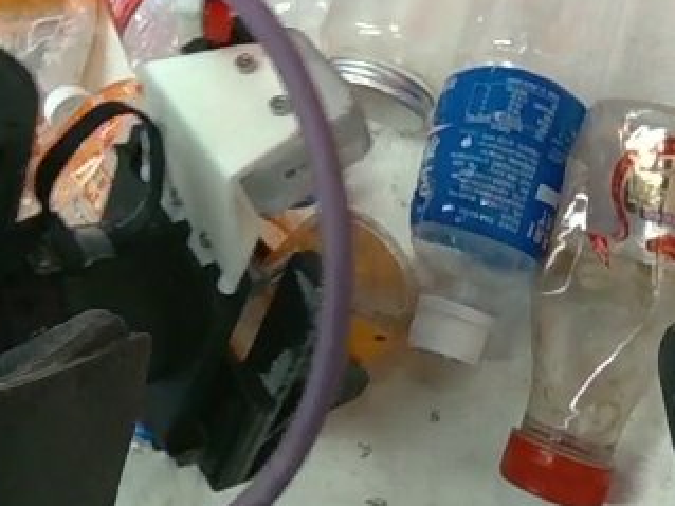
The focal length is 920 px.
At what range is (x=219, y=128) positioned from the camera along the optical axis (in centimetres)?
25.5

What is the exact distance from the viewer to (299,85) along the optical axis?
0.809 ft

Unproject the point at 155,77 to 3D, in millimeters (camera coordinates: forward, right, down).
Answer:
(266, -51, -50)

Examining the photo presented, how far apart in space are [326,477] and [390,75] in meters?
0.18

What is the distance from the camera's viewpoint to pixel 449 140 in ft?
1.20

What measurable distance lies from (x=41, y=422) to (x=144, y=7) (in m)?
0.46

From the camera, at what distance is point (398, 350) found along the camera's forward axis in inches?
16.53

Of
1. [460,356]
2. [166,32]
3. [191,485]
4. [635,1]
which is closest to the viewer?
[460,356]

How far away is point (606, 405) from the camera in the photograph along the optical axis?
32.4 centimetres

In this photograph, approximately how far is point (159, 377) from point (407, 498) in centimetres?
13.5

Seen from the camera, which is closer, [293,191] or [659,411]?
[293,191]

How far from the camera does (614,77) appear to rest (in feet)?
1.32

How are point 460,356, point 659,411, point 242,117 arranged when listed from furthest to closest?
1. point 460,356
2. point 659,411
3. point 242,117

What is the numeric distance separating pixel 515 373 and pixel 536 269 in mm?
50

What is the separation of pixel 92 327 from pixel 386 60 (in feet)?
0.96

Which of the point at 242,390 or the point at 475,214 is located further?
the point at 475,214

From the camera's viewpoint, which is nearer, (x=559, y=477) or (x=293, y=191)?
(x=293, y=191)

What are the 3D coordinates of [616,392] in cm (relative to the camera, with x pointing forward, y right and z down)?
(32.2, 10.0, 5.0)

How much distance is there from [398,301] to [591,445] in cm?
10.2

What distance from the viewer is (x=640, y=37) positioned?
15.78 inches

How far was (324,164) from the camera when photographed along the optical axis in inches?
9.78

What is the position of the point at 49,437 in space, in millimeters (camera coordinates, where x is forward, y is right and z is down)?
(118, -35, 23)

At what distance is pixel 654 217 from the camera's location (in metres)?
0.32
